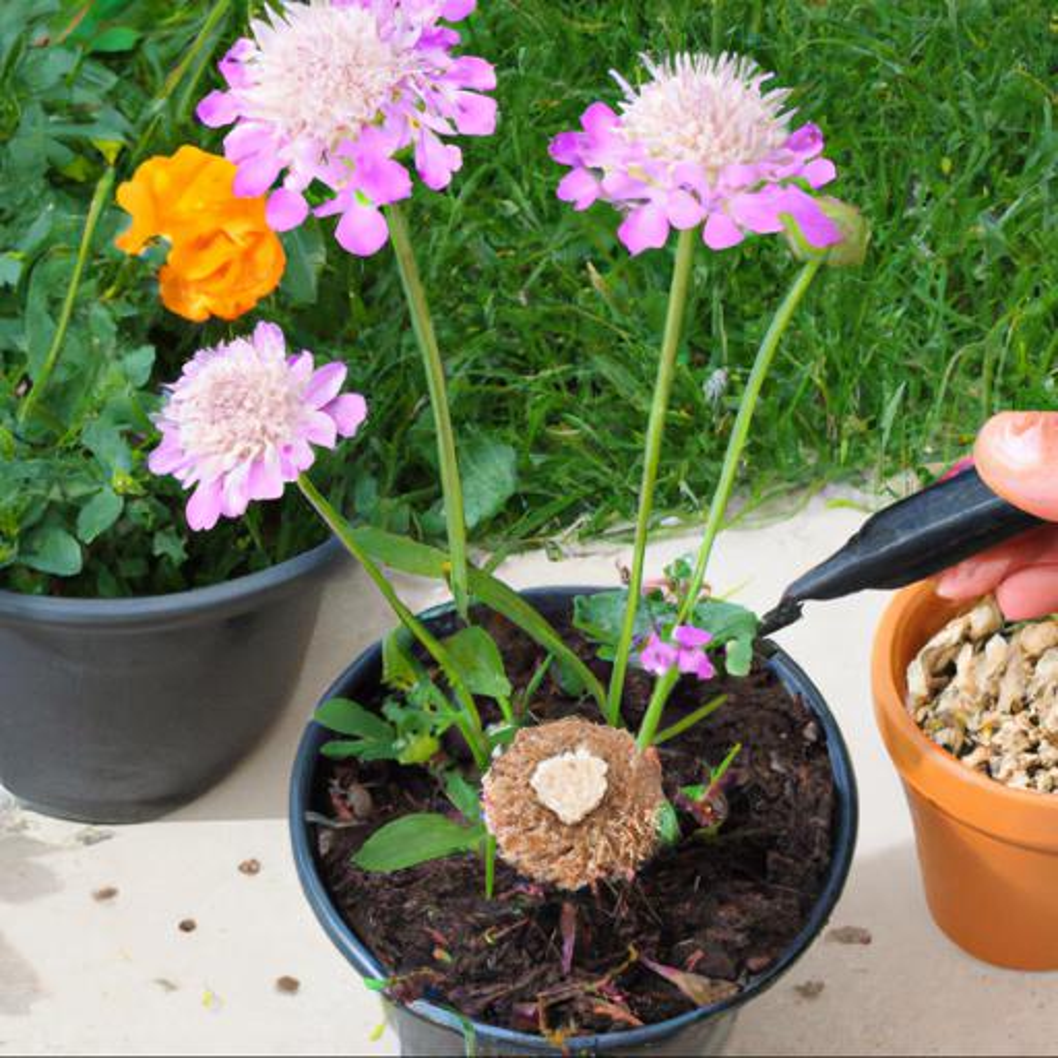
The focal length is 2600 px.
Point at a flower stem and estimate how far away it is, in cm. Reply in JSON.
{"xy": [651, 461], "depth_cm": 66.2}
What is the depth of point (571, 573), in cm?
98.9
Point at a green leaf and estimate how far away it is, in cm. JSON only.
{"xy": [482, 592], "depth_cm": 68.8}
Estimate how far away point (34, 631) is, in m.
0.804
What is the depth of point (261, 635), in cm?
84.9
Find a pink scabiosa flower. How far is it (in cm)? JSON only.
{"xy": [699, 158], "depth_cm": 60.5}
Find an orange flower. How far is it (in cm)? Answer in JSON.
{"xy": [201, 234], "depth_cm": 78.9}
